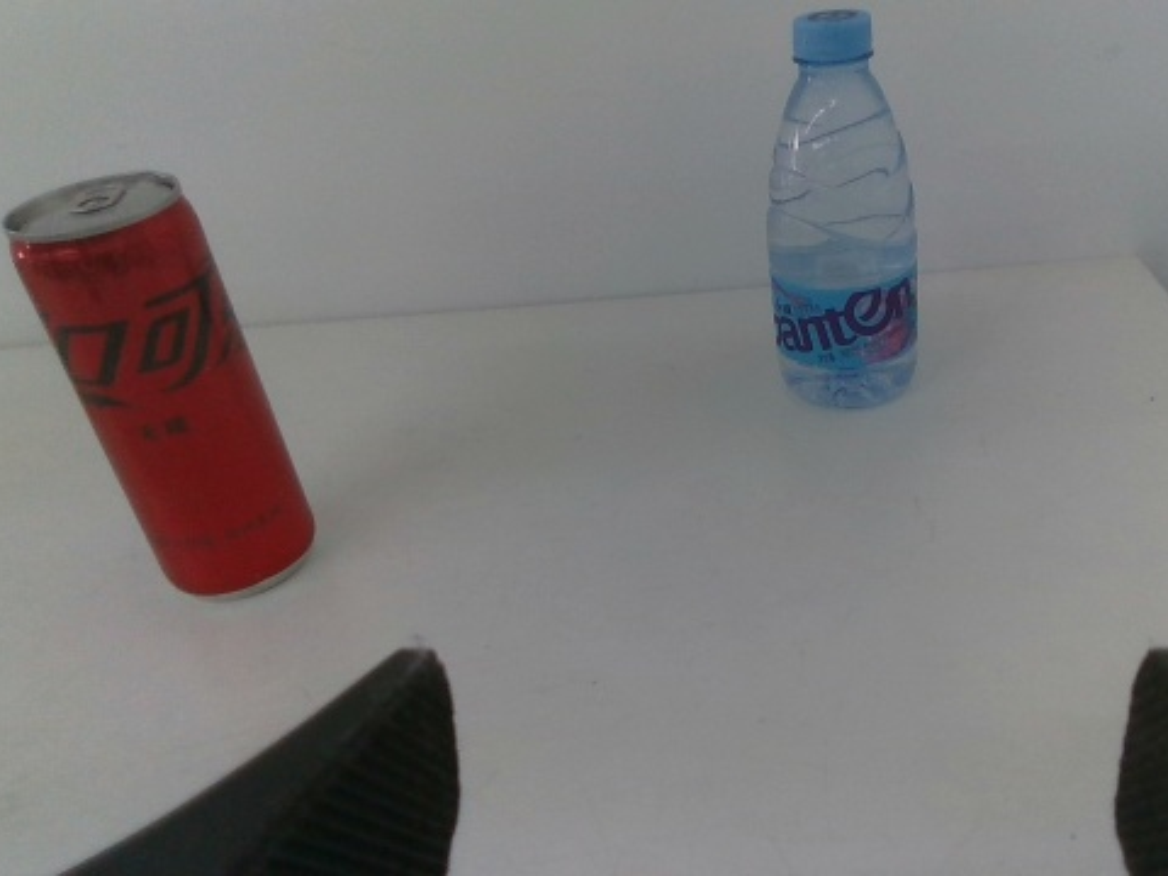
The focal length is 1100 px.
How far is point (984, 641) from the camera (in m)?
0.359
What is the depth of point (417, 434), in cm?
51.6
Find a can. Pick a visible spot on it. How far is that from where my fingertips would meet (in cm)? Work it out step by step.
Where the fingertips would meet: pixel (791, 729), depth ≈ 11.9 cm
Can: pixel (166, 392), depth ≈ 36.7 cm
Forward = object depth - fingertip depth = 36.7 - 11.9 = 24.8 cm
Right of the fingertips ≈ -19.3 cm
Down from the fingertips ≈ -4.6 cm
Distance = sqrt(forward^2 + right^2 + down^2) = sqrt(24.8^2 + (-19.3)^2 + (-4.6)^2) = 31.8 cm
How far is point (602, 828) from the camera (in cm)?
30.7
